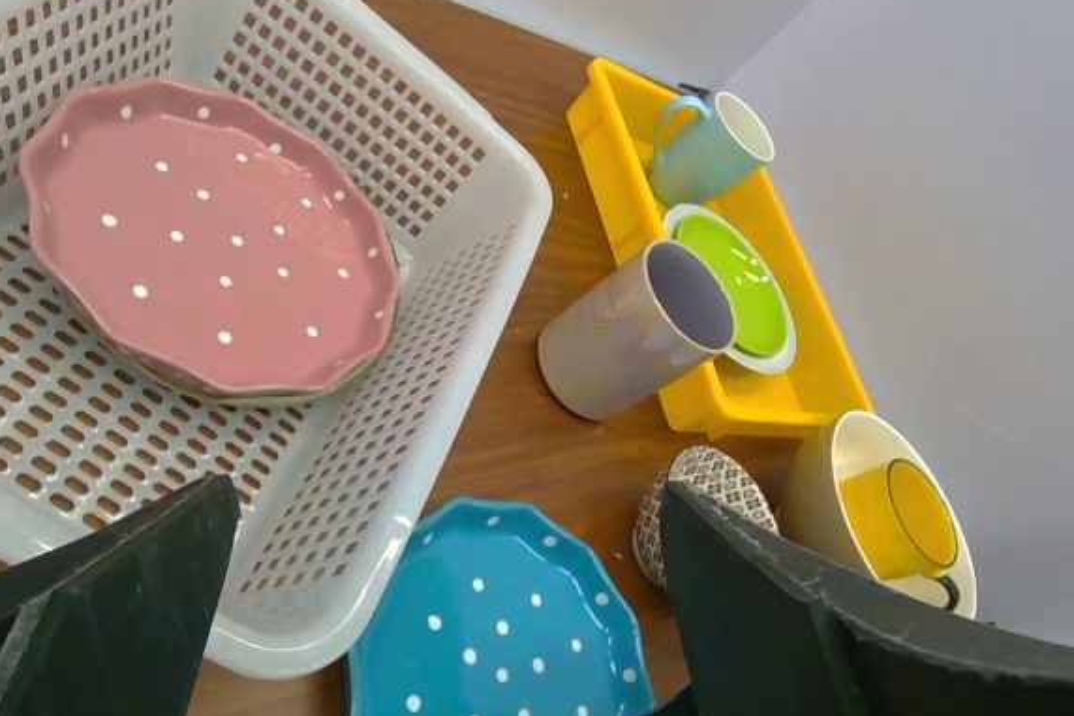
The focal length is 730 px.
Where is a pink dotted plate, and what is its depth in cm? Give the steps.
Pixel: (199, 230)
Edges: (43, 126), (374, 353)
Size in pixels = √((374 - 43)² + (353 - 126)²) = 401 px
True size ≈ 19.0 cm
Depth = focal length × true size / size in pixels = 730 × 19.0 / 401 = 34.6 cm
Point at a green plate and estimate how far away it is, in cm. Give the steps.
Pixel: (763, 327)
Edges: (700, 214), (776, 352)
Size in pixels = √((776 - 700)² + (352 - 214)²) = 158 px
True size ≈ 15.1 cm
Depth = focal length × true size / size in pixels = 730 × 15.1 / 158 = 69.8 cm
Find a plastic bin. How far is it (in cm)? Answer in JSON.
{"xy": [19, 436], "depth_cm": 31.6}
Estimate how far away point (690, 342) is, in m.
0.452
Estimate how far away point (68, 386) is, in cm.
33.8
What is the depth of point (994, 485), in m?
0.758
